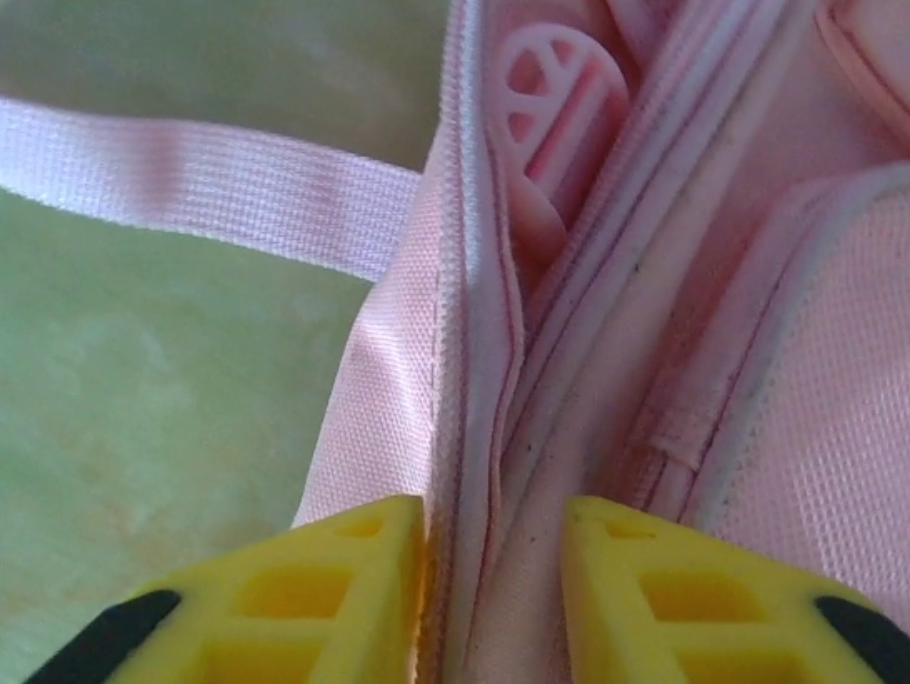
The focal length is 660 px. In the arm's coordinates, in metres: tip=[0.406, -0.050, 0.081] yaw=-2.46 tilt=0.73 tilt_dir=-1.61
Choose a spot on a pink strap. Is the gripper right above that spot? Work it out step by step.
Pink strap: at (170, 176)
Going straight down, the gripper lands at: (494, 488)
Gap right in the picture ≈ -0.040 m
Gap up in the picture ≈ 0.051 m
Picture right, in the arm's axes = (cos(yaw), sin(yaw)) = (cos(-2.46), sin(-2.46)) = (-0.777, -0.630)
Picture up, in the arm's axes = (-sin(yaw), cos(yaw)) = (0.630, -0.777)
Move = gap right × picture right + gap up × picture up = -0.040 × (-0.777, -0.630) + 0.051 × (0.630, -0.777) = (0.063, -0.014) m
New position = tip + move = (0.406, -0.050) + (0.063, -0.014) = (0.469, -0.064) m
Length of the move = √(0.063² + (-0.014)²) = 0.065 m
Lined up (within 0.02 m)? 0.065 ≥ 0.02, so no
